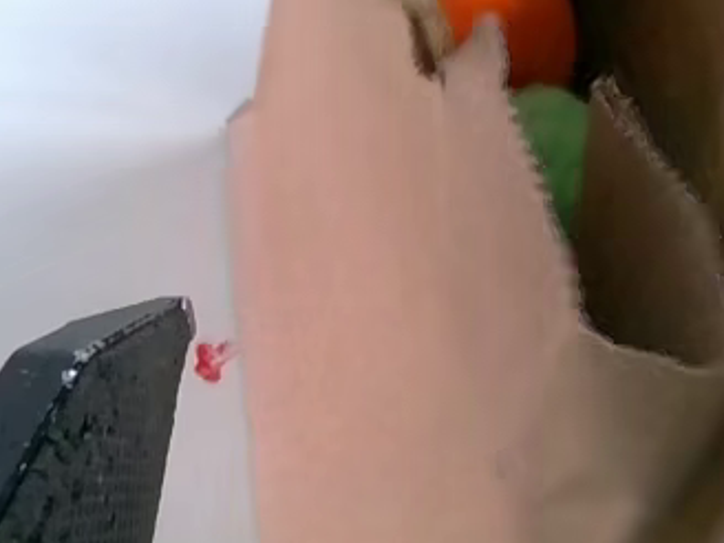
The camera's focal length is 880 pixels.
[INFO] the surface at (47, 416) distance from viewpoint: 68mm
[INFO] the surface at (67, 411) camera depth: 70mm
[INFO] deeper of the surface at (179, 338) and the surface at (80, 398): The surface at (179, 338)
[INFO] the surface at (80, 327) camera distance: 84mm
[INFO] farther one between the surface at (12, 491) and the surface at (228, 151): The surface at (228, 151)
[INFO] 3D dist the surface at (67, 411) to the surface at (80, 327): 16mm
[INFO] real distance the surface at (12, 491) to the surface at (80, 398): 11mm
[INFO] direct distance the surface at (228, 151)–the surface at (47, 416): 230mm
